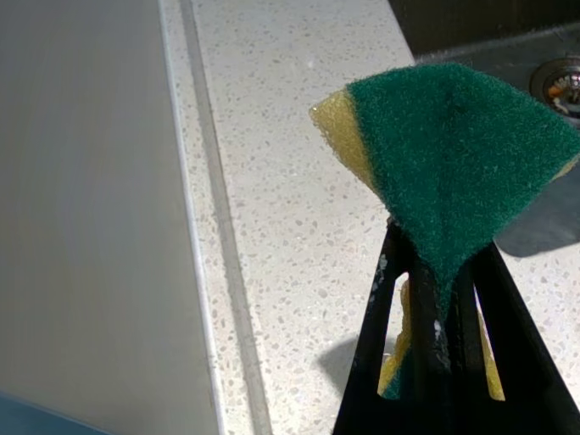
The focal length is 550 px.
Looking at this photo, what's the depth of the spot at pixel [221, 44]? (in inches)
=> From the viewpoint of this photo, the spot at pixel [221, 44] is 13.0 inches away.
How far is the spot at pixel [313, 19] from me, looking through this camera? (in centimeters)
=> Seen from the camera, the spot at pixel [313, 19] lies at a depth of 33.9 centimeters.
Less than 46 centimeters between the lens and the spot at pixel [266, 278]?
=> yes
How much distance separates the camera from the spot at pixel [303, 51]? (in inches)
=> The spot at pixel [303, 51] lies at roughly 12.8 inches from the camera.
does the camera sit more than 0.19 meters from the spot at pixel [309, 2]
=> yes
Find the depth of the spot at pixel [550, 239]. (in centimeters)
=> The spot at pixel [550, 239] lies at roughly 46.3 centimeters from the camera.
